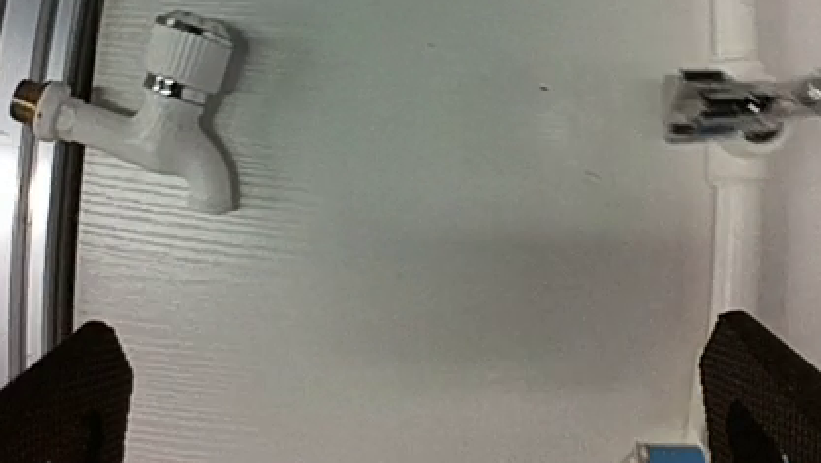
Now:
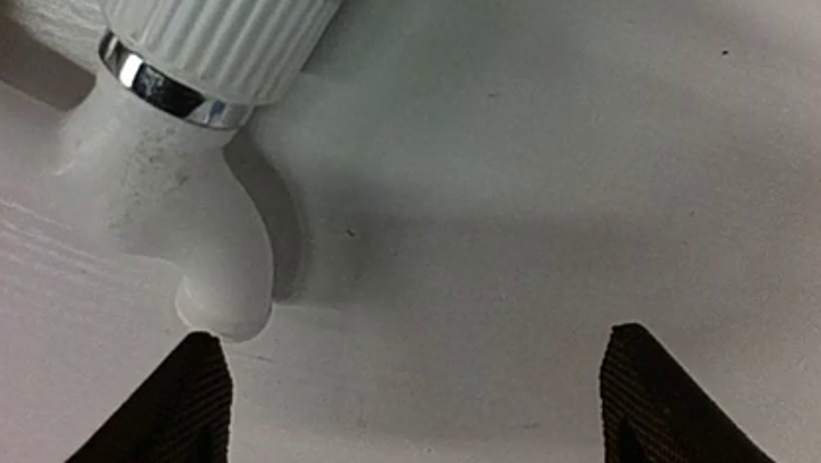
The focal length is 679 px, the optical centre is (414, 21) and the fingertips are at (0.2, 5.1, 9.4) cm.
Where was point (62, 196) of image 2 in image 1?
[132, 150]
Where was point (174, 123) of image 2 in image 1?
[175, 100]
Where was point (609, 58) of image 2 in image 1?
[369, 64]
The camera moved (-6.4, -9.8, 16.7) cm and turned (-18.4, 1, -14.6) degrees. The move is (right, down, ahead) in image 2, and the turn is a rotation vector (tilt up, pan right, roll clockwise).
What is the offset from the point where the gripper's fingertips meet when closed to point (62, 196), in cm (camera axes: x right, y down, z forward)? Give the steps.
Same point in image 1: (132, 150)
Lens distortion: large, but it has little effect on this depth
Corrected for the turn = (132, 150) rotated by (18.4, -1, 14.6) degrees = (120, -146)
Parallax in y = -146 - 196 = -342 px
Pixels from centre = -146 - 21 = -167 px
Depth = (focal length * move down - pixels from centre * move ahead) / parallax = (679 * (-9.8) - (-167) * 16.7) / (-342) = (-6654.2 - (-2788.9)) / (-342) = -3865.3 / (-342) = 11.3 cm
Right of the camera: about -6.6 cm
Down from the camera: about 3.3 cm
Offset = (right, down, depth) - fingertips = (-6.6, 3.3, 11.3) - (0.2, 5.1, 9.4) = (-6.8, -1.8, 1.9) cm
Between the fingers? no
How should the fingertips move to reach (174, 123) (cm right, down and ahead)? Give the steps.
Same point in image 1: (175, 100)
Lens distortion: small
Corrected for the turn = (175, 100) rotated by (18.4, -1, 14.6) degrees = (170, -186)
Parallax in y = -186 - 123 = -309 px
Pixels from centre = -186 - 21 = -207 px
Depth = (focal length * move down - pixels from centre * move ahead) / parallax = (679 * (-9.8) - (-207) * 16.7) / (-309) = (-6654.2 - (-3456.9)) / (-309) = -3197.3 / (-309) = 10.3 cm
Right of the camera: about -3.8 cm
Down from the camera: about 1.6 cm
Offset = (right, down, depth) - fingertips = (-3.8, 1.6, 10.3) - (0.2, 5.1, 9.4) = (-4.0, -3.5, 0.9) cm
Between the fingers? no
